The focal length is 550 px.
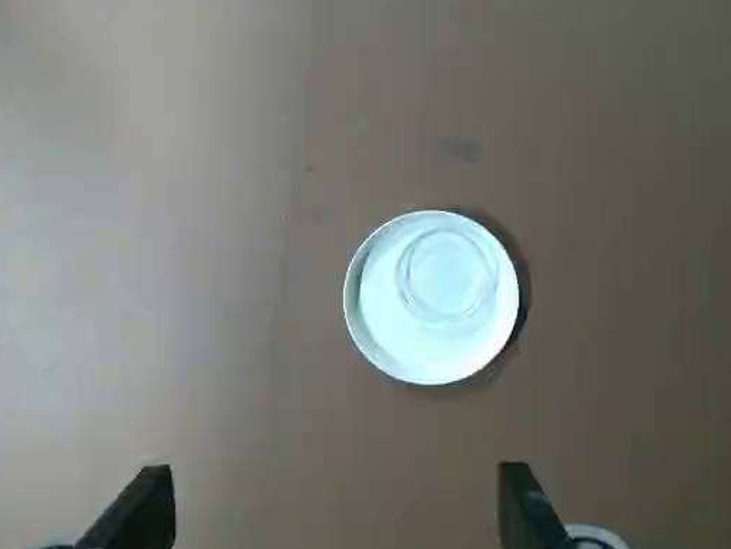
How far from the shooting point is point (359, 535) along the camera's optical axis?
2.053 feet

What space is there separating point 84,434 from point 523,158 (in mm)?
571

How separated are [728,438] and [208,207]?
0.62 m

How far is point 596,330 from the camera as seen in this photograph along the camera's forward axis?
0.60m

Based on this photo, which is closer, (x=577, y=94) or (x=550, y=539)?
(x=550, y=539)

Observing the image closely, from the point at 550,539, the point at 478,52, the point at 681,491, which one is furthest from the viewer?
the point at 681,491

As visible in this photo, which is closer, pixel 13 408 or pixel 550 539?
pixel 550 539

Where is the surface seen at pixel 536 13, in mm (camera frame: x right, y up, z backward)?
(177, 270, -566)

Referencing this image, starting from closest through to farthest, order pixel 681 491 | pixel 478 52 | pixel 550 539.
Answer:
pixel 550 539 < pixel 478 52 < pixel 681 491

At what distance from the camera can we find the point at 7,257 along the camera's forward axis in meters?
0.60

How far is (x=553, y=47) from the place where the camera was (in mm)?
569

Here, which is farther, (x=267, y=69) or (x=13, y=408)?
(x=13, y=408)

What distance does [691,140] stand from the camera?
1.885ft

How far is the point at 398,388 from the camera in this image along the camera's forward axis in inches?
23.94

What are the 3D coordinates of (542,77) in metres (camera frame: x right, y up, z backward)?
(0.184, 0.205, -0.572)

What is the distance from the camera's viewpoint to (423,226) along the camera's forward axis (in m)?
0.58

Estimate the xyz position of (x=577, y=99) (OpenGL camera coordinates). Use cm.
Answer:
(22.2, 18.4, -57.3)

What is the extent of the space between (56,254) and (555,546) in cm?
62.6

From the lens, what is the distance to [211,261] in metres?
0.60

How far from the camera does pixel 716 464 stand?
1.992 ft

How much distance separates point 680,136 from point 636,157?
5.1cm

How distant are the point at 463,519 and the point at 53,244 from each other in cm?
54.7

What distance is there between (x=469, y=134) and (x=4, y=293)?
0.53 m
